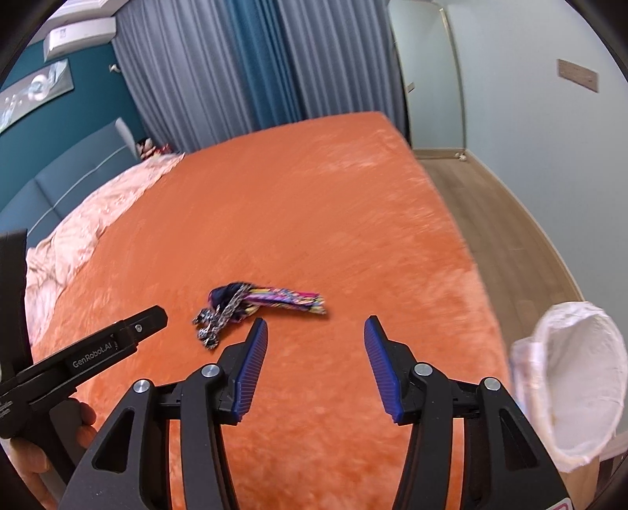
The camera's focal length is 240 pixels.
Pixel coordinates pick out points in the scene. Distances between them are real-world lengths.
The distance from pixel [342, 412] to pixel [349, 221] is 15 in.
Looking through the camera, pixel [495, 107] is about 39 in away.
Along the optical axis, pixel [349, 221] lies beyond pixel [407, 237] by 3 in.
